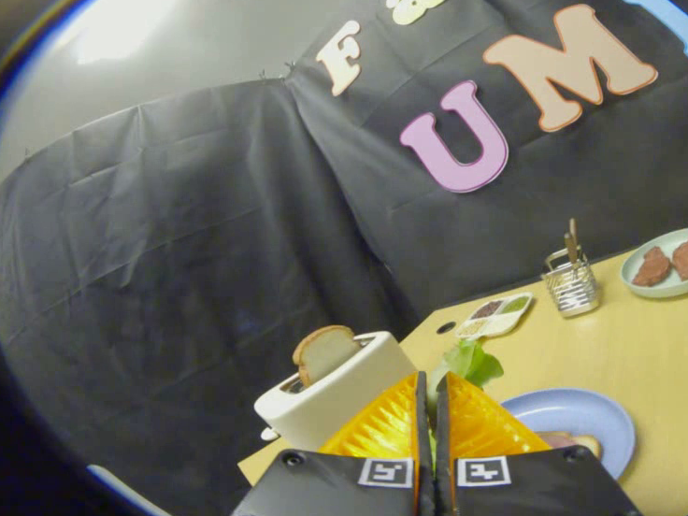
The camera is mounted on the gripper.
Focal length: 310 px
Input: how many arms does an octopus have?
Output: eight
Input: Taking the wooden table at (x=672, y=357) as the closer one, how much farther is the spot at (x=384, y=64), in meters? Tell me briefly.
Output: 0.712 meters more distance.
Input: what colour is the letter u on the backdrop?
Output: pinkish purple
Input: Judging from the image, how far is the plate at (x=579, y=417) from the wooden table at (x=672, y=357), in meters? Tell me briefly.
Output: Close to 0.143 meters.
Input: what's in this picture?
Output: a gripper holding some leafy greens over a table with a toaster, plates of food and a small wire basket, in front of a black backdrop with big letters.
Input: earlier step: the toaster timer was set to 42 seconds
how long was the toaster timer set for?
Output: it was set for 42 seconds.
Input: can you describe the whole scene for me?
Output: a light wood table is set up with food things, including a white toaster with bread in it, a blue plate, a divided dish and a plate of brownish-red meat-looking pieces. a gripper with orange-yellow fingers is in the foreground with a green leaf at its tips. behind it all hangs a dark, creased sheet with colourful letters on it.
